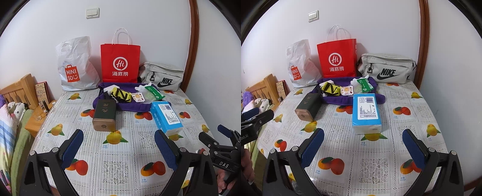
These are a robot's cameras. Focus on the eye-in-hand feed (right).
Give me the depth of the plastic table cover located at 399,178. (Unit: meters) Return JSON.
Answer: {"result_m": 0.180}
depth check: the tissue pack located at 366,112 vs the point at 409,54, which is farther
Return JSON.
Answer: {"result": "point at 409,54"}
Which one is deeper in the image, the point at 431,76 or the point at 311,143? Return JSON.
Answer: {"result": "point at 431,76"}
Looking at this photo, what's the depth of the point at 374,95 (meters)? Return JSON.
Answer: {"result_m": 0.376}
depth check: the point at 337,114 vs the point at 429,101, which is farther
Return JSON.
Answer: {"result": "point at 429,101"}
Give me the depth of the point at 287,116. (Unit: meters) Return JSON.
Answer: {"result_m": 0.356}
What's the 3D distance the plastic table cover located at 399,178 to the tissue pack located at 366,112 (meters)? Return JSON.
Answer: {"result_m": 0.235}
